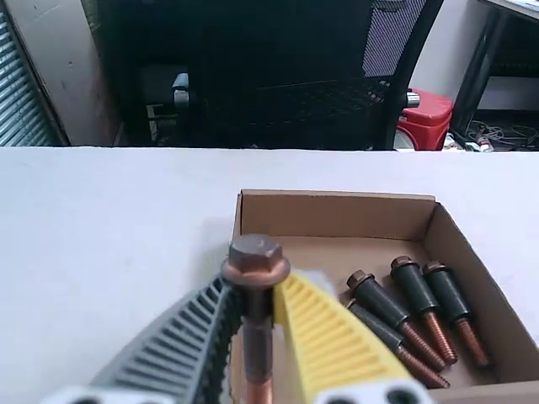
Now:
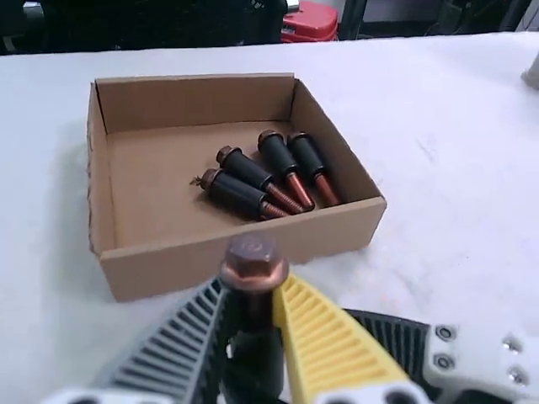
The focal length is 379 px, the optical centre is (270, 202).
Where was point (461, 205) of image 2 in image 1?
out of view
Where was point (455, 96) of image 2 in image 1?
out of view
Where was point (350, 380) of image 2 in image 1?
on the gripper
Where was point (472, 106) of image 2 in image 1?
out of view
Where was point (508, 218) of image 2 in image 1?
out of view
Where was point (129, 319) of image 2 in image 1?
out of view
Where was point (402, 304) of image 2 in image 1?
out of view
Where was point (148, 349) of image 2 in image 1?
on the gripper
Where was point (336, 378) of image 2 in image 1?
on the gripper
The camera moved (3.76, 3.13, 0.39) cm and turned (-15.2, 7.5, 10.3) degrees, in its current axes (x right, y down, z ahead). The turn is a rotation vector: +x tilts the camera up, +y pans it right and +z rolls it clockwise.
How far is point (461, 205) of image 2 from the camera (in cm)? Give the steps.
Match in image 1: out of view, so can't triangulate
Depth by eye ≈ 30.6 cm
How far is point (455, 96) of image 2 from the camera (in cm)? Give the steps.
Match in image 1: out of view, so can't triangulate
Depth by eye ≈ 42.1 cm
